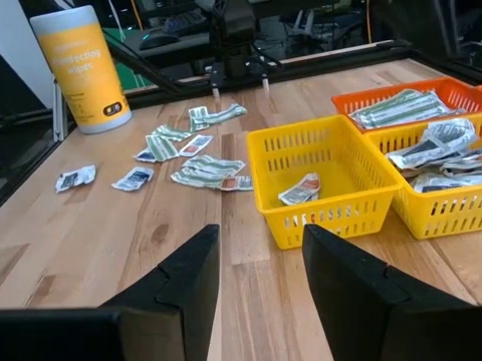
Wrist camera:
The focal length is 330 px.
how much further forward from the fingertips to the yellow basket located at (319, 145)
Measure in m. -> approx. 0.276 m
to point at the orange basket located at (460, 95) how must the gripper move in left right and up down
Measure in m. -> right by 0.257 m / up by 0.016 m
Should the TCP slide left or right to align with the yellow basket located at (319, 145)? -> right
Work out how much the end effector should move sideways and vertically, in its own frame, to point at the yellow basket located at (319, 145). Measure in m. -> right by 0.089 m / down by 0.039 m
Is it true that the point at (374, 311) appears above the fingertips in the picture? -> no
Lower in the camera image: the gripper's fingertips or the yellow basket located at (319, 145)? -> the gripper's fingertips
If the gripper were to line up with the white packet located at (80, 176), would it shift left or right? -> left
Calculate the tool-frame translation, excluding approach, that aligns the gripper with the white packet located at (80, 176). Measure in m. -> left by 0.234 m / down by 0.105 m
